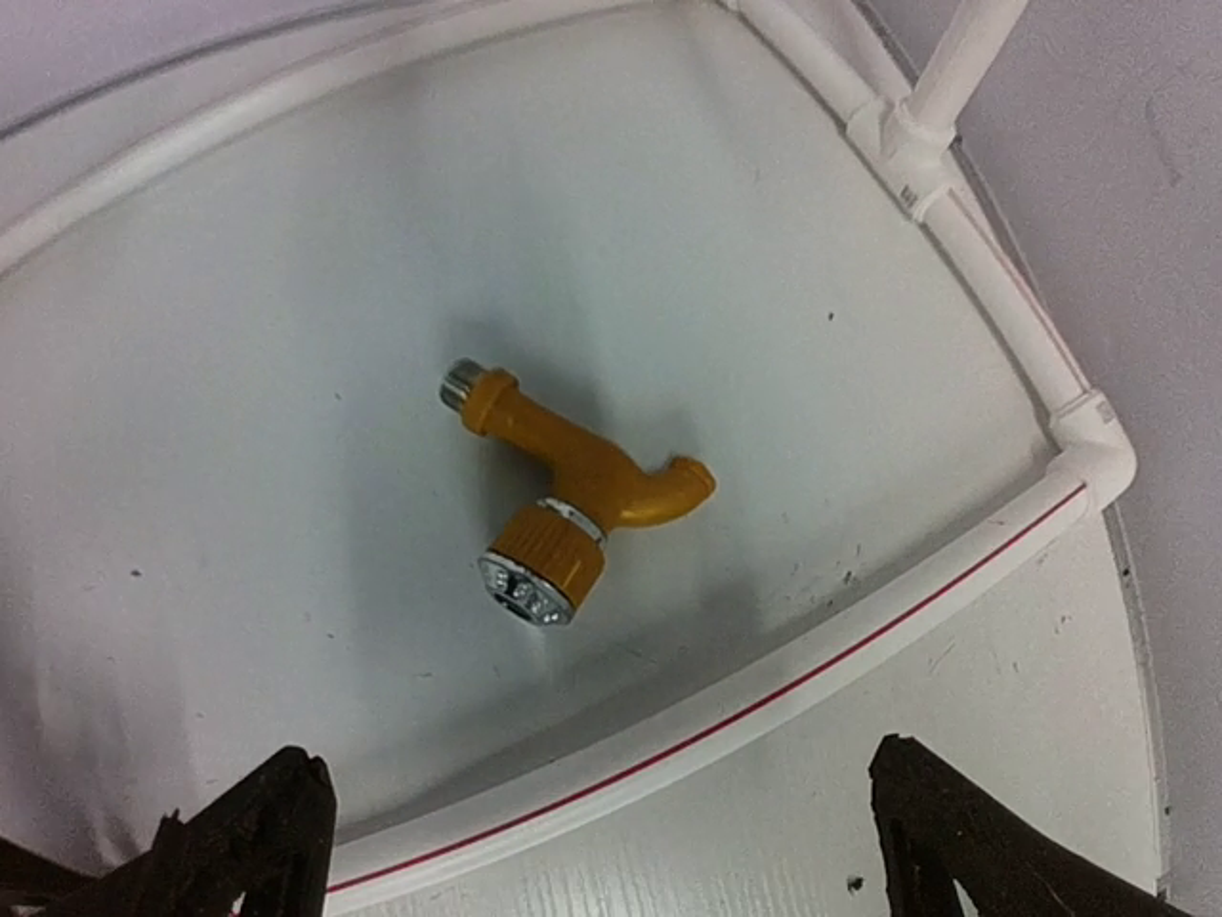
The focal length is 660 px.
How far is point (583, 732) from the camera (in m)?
0.233
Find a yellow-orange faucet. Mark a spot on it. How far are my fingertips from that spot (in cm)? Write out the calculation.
Where the fingertips would meet: pixel (611, 789), depth ≈ 9.4 cm
Yellow-orange faucet: pixel (541, 568), depth ≈ 22.2 cm
Ahead = object depth − fingertip depth = 22.2 − 9.4 = 12.8 cm
Right of the fingertips ≈ -2.1 cm
Down from the fingertips ≈ -1.4 cm
Distance = √(ahead² + right² + down²) = √(12.8² + (-2.1)² + (-1.4)²) = 13.0 cm
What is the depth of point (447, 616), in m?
0.244
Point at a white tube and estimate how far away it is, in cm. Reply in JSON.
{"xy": [944, 90], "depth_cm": 25.3}
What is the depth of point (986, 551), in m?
0.246
